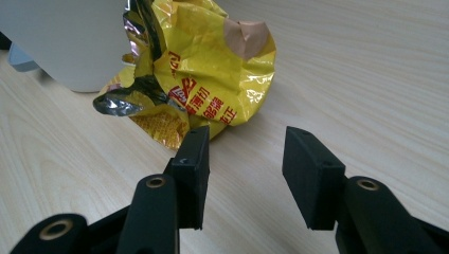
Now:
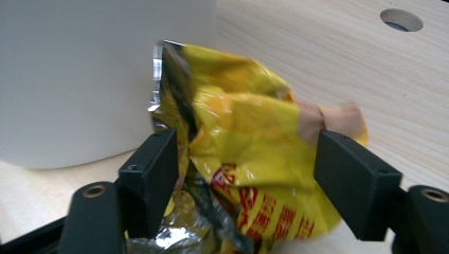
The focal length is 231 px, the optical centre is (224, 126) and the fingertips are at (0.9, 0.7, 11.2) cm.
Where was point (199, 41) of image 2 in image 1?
out of view
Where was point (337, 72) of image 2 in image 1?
[317, 15]
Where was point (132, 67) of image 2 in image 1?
out of view
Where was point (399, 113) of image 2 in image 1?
[370, 40]
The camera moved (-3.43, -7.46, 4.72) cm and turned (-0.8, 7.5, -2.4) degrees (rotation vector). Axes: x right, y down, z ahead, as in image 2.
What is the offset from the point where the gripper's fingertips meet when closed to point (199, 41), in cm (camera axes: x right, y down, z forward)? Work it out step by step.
In image 1: out of view, so can't triangulate
Depth by eye ≈ 14.5 cm
Right of the camera = (x − centre x) × depth ÷ focal length = (199 − 224) × 14.5 ÷ 231 = -1.6 cm
Down from the camera = (y − centre y) × depth ÷ focal length = (41 − 126) × 14.5 ÷ 231 = -5.3 cm
Offset = (right, down, depth) − fingertips = (-1.6, -5.3, 14.5) − (0.9, 0.7, 11.2) = (-2.5, -6.0, 3.3) cm
Between the fingers? no
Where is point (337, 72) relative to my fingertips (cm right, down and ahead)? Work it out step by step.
In image 1: (317, 15)
Lens distortion: small
Corrected for the turn = (317, 15) rotated by (0.8, -7.5, 2.4) degrees = (288, 19)
Shift in y = 19 − 72 = -53 px
Pixels from centre = 19 − 126 = -107 px
Depth = (focal length × move down − pixels from centre × move ahead) ÷ shift = (231 × (-7.46) − (-107) × 4.72) ÷ (-53) = (-1723.26 − (-505.04)) ÷ (-53) = -1218.22 ÷ (-53) = 23.0 cm
Right of the camera ≈ 11.4 cm
Down from the camera ≈ -5.5 cm
Offset = (right, down, depth) − fingertips = (11.4, -5.5, 23.0) − (0.9, 0.7, 11.2) = (10.5, -6.2, 11.8) cm
Between the fingers? no
